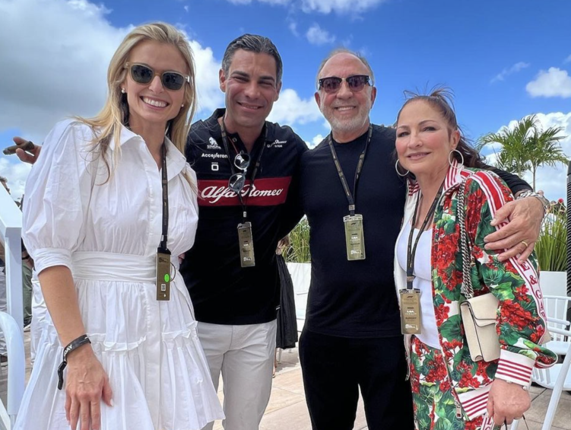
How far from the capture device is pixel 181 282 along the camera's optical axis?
157 centimetres

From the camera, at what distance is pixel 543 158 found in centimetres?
1487

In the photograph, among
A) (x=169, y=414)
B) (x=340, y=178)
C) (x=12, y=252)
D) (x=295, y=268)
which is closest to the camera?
(x=169, y=414)

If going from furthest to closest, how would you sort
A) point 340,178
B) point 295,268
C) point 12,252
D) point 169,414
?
point 295,268
point 340,178
point 12,252
point 169,414

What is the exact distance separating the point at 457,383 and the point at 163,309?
105 centimetres

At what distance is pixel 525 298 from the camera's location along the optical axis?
1438 millimetres

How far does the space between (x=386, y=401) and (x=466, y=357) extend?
0.55m

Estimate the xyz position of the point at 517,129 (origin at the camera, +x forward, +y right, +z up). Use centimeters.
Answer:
(1496, 774, 285)

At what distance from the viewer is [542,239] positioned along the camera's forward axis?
16.6ft

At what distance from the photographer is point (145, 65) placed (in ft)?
5.12

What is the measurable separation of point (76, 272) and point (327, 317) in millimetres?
1156

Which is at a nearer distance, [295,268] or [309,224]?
[309,224]

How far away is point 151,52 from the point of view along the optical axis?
1562 mm

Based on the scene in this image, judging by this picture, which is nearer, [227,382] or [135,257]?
[135,257]

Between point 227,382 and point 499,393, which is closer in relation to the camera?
point 499,393

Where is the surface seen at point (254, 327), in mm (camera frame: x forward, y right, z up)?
(2170, -148, -545)

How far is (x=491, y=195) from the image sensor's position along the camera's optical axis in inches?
60.9

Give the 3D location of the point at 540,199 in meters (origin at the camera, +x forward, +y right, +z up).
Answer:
(1.69, 0.96, 0.06)

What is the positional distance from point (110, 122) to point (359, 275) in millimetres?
1224

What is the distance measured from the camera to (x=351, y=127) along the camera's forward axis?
225 cm

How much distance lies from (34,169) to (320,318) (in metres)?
1.38

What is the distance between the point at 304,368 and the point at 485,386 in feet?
3.00

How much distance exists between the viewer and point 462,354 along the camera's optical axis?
1.59 metres
